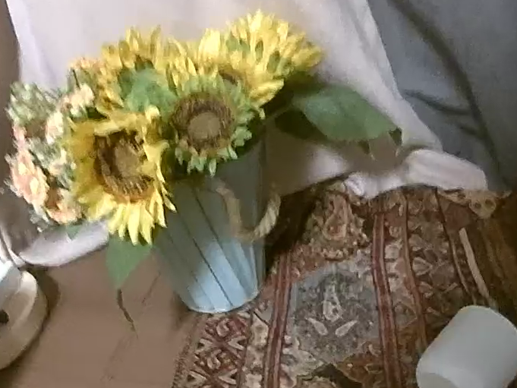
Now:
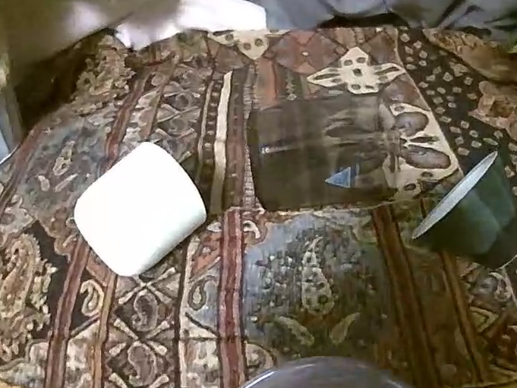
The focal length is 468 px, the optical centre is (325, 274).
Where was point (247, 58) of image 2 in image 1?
[477, 216]
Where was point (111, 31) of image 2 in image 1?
[345, 178]
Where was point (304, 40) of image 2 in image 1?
out of view
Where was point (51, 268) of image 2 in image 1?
out of view
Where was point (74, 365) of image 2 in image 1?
out of view
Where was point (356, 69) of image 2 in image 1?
out of view
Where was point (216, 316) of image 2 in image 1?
out of view
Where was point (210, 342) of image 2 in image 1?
out of view
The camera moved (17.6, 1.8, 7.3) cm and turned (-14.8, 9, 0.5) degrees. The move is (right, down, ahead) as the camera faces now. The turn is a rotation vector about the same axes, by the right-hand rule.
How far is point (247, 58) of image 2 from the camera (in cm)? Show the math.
Same point in image 1: (477, 216)
Lens distortion: too large to triangulate
Depth by eye ≈ 44.2 cm
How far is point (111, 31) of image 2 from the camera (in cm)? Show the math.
Same point in image 1: (345, 178)
Lens distortion: too large to triangulate
Depth by eye ≈ 43.6 cm
